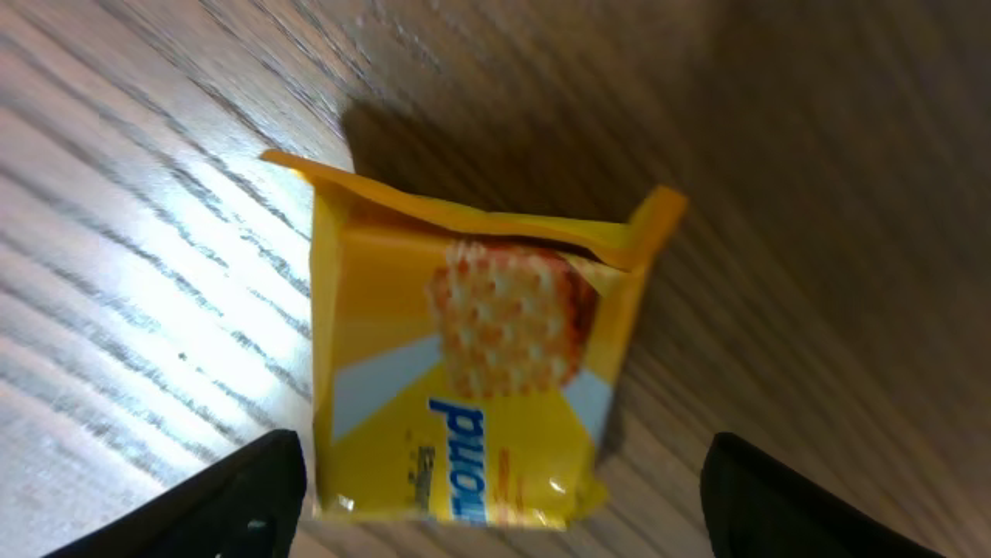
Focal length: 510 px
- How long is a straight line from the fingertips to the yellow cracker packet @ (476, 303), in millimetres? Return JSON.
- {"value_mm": 36}
